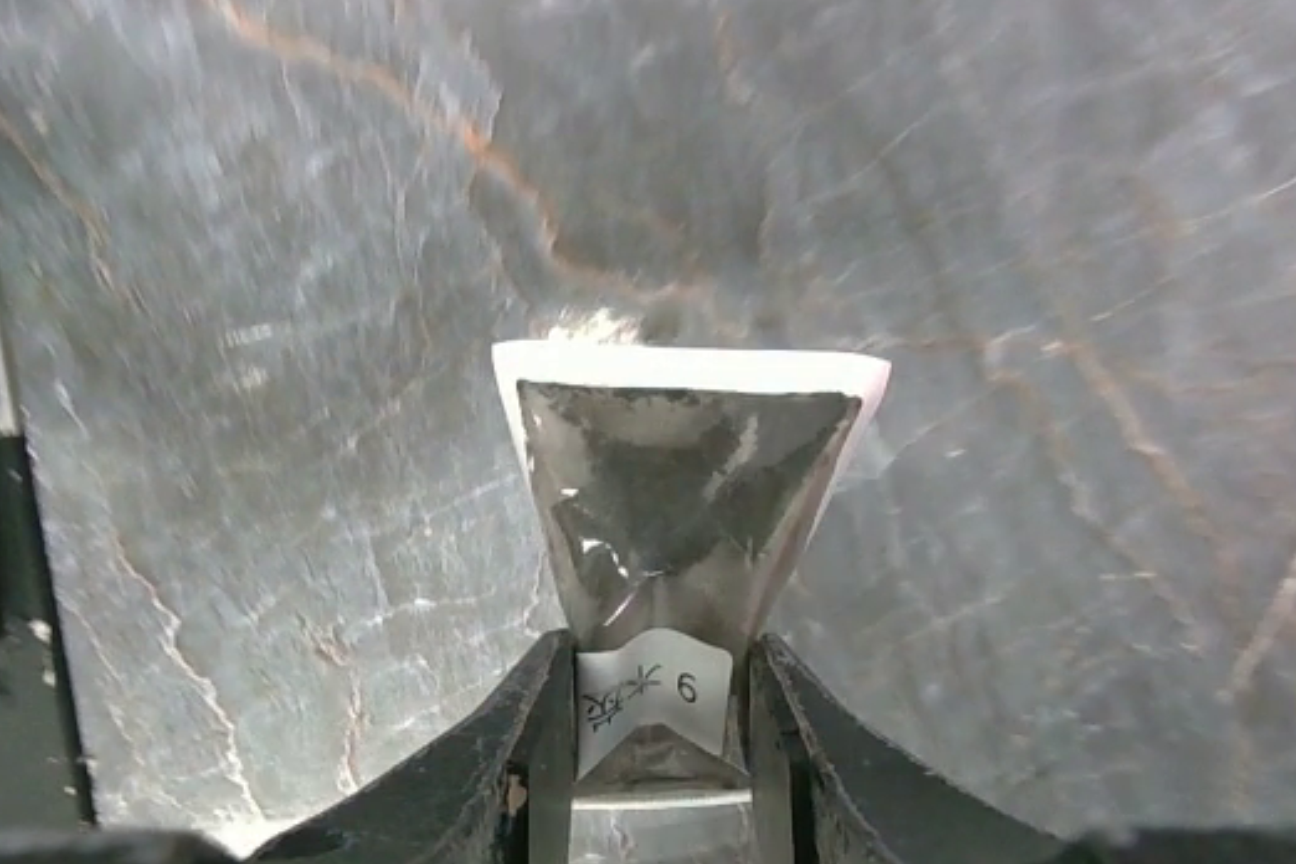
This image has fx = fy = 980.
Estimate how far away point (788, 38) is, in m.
0.241
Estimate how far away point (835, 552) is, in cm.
24.7
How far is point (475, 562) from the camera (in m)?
0.244
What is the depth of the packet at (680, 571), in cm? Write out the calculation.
True size ≈ 6.9 cm
Edges: (672, 786), (690, 347)
Size in pixels = √((690 - 672)² + (786 - 347)²) = 439 px
Depth = focal length · true size / size in pixels = 980 · 6.9 / 439 = 15.4 cm
